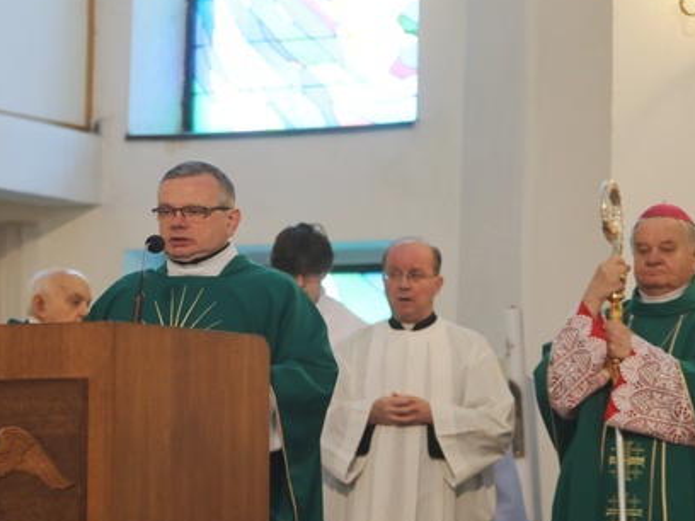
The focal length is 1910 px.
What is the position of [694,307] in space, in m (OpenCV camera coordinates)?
(1.20, 0.16, 6.68)

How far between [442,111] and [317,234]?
3.10m

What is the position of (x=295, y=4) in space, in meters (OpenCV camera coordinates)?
(-0.32, -1.58, 11.74)

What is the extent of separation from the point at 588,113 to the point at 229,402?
227 inches

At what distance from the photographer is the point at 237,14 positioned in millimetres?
11909

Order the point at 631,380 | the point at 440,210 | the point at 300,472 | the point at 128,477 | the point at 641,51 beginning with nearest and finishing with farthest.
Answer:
the point at 128,477 < the point at 300,472 < the point at 631,380 < the point at 641,51 < the point at 440,210

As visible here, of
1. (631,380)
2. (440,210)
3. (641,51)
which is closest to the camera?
(631,380)

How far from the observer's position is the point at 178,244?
572cm

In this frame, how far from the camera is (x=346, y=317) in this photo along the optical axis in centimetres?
821

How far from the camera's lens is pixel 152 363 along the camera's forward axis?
14.2 feet

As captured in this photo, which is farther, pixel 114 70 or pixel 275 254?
pixel 114 70

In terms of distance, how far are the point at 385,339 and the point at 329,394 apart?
205cm

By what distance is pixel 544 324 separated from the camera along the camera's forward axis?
387 inches

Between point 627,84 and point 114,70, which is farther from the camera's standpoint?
point 114,70

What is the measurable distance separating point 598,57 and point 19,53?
3387 millimetres

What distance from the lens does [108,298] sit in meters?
5.87

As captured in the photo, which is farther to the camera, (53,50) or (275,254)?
(53,50)

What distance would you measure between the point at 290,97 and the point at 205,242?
5.97 m

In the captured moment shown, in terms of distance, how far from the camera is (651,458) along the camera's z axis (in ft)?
21.2

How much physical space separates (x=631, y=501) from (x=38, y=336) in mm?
2867

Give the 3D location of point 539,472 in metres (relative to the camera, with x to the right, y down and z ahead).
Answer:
(0.92, 1.02, 9.21)

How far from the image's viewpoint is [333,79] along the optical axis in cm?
1151

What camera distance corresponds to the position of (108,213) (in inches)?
452
